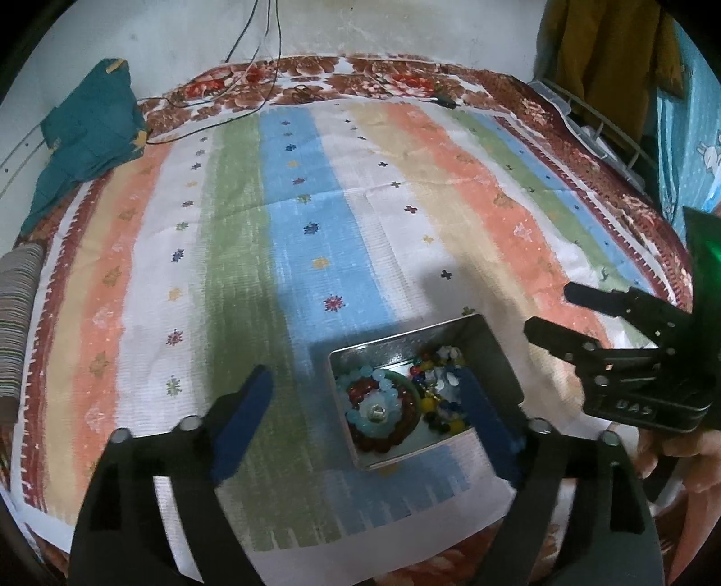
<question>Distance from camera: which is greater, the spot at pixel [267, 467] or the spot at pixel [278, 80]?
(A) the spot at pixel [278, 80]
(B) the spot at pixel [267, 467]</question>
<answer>(A) the spot at pixel [278, 80]</answer>
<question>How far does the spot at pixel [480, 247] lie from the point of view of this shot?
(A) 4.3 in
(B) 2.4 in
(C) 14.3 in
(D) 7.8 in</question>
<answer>(C) 14.3 in</answer>
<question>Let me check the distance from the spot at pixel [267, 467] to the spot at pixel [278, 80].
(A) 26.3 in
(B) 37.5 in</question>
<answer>(B) 37.5 in</answer>
